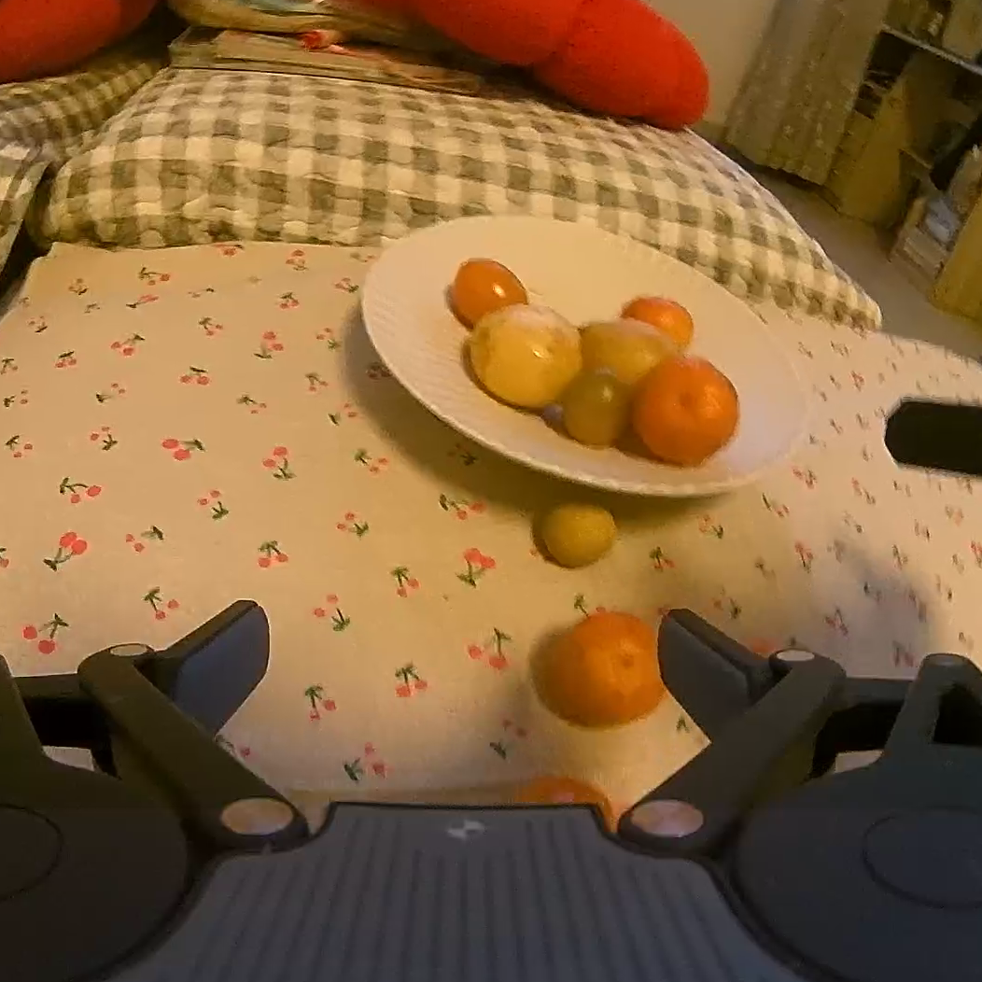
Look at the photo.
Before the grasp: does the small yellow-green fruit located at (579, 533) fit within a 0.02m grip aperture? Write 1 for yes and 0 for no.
0
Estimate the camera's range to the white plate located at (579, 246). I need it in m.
0.382m.
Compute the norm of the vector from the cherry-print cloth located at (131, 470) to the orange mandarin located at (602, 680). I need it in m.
0.192m.
